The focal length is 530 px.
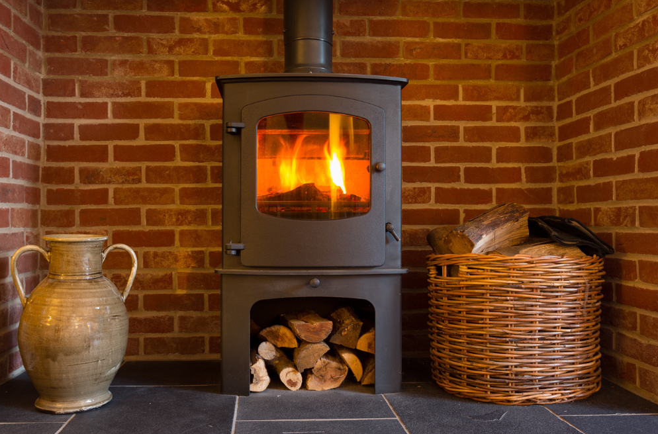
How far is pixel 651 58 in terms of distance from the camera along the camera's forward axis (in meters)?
1.75

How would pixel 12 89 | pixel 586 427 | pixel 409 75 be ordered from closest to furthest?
pixel 586 427, pixel 12 89, pixel 409 75

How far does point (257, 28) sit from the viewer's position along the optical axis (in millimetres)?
2221

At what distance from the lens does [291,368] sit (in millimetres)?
1842

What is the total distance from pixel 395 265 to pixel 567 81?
116 centimetres

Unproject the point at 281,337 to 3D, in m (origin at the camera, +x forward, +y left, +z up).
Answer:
(1.85, 0.17, -0.42)

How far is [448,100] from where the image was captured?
232 cm

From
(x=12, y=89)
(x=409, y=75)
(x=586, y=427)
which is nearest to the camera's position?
(x=586, y=427)

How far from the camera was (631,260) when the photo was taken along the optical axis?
1848 millimetres

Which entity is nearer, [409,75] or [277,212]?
[277,212]

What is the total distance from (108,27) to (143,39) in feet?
0.51

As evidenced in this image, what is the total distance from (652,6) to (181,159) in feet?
5.80

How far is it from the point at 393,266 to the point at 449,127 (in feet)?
2.68

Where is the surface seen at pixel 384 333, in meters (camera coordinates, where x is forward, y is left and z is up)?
(1.80, -0.19, -0.39)

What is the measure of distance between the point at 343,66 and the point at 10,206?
1.42 m

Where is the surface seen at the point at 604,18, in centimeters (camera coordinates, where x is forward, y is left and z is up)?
(201, -102, 74)

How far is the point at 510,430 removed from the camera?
4.92 feet

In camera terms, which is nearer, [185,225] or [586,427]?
[586,427]

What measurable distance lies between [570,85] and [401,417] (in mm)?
1534

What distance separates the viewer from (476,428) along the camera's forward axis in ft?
4.95

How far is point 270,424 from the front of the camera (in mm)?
1509

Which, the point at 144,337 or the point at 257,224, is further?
the point at 144,337

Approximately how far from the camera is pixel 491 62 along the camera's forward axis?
2.34 meters
